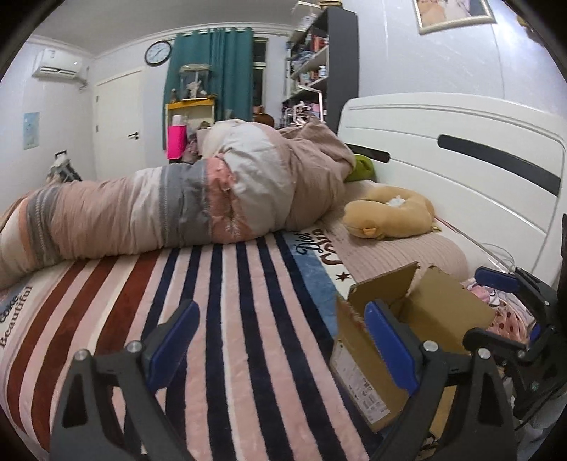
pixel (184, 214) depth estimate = 56.0 centimetres
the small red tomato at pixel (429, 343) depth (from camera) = No small red tomato in view
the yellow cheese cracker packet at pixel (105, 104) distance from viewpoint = Not in the image
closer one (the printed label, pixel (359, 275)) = The printed label
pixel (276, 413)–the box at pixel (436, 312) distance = 27.4 centimetres
